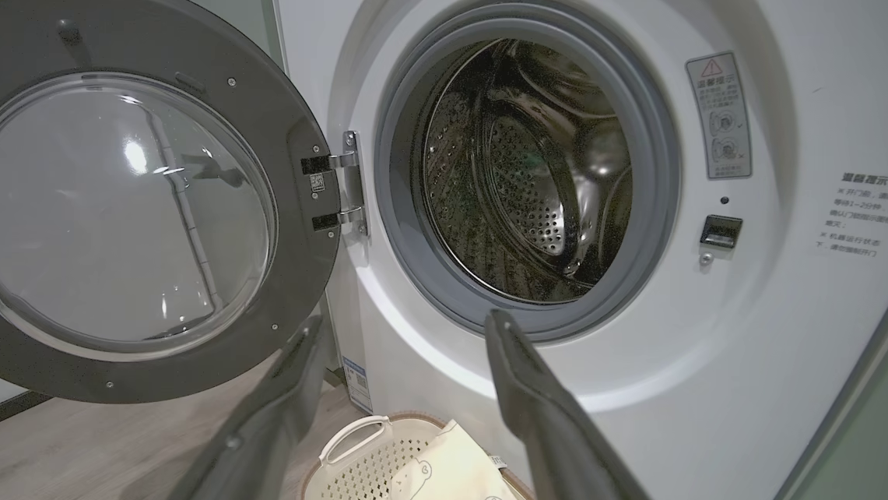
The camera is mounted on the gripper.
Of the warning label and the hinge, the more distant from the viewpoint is the hinge.
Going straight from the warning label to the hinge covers 39.7 cm.
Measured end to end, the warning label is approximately 8.2 cm.
